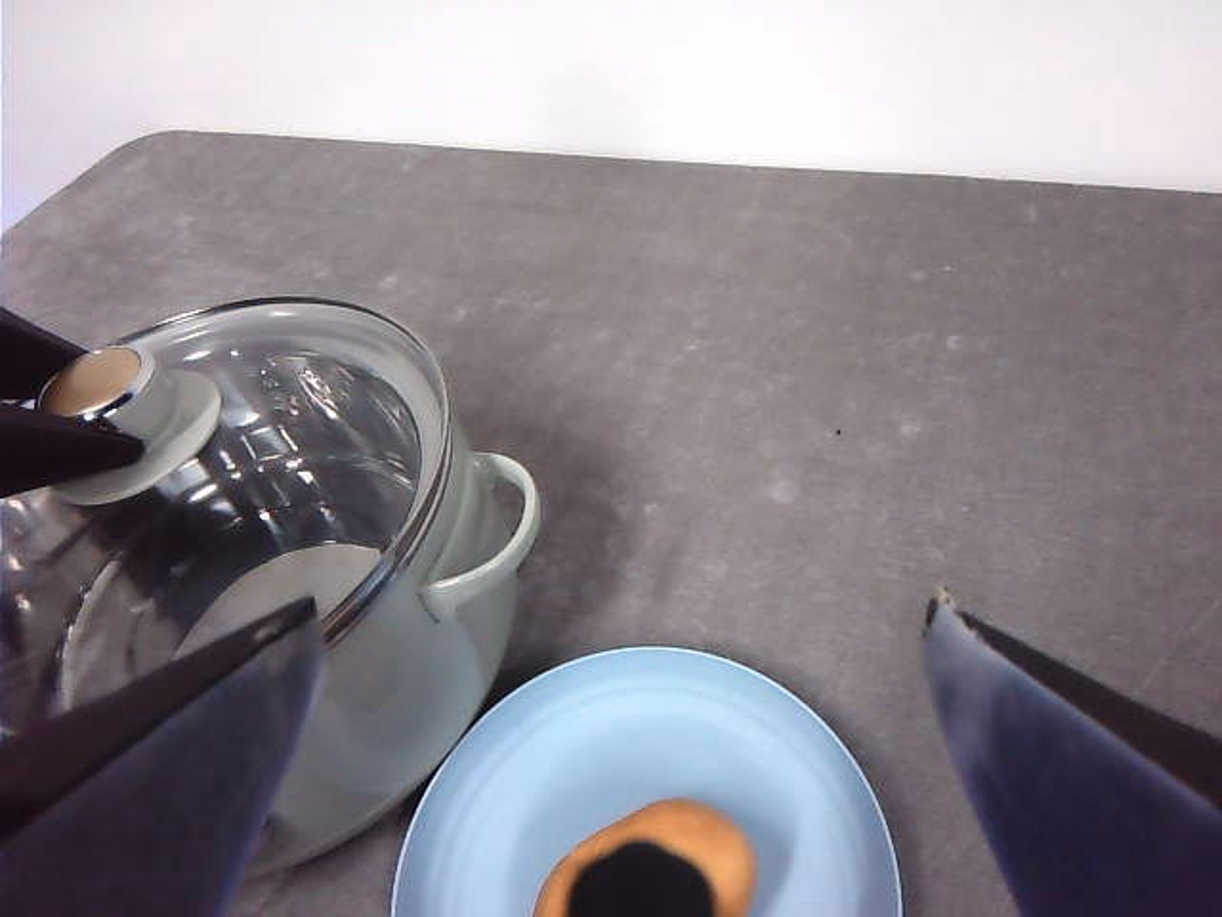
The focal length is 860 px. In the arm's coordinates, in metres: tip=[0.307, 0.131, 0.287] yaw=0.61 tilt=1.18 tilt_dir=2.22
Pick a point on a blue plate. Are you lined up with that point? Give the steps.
Blue plate: at (621, 730)
Going straight down, the gripper lands: below the picture
Offset right in the picture ≈ -0.024 m
Offset up in the picture ≈ 0.123 m
Picture right, in the arm's axes = (cos(yaw), sin(yaw)) = (cos(0.61), sin(0.61)) = (0.820, 0.573)
Picture up, in the arm's axes = (-sin(yaw), cos(yaw)) = (-0.573, 0.820)
Move = offset right · picture right + offset up · picture up = -0.024 · (0.820, 0.573) + 0.123 · (-0.573, 0.820) = (-0.090, 0.087) m
New position = tip + move = (0.307, 0.131) + (-0.090, 0.087) = (0.217, 0.218) m
Length of the move = √((-0.090)² + 0.087²) = 0.125 m
Lined up (within 0.02 m)? 0.125 ≥ 0.02, so no
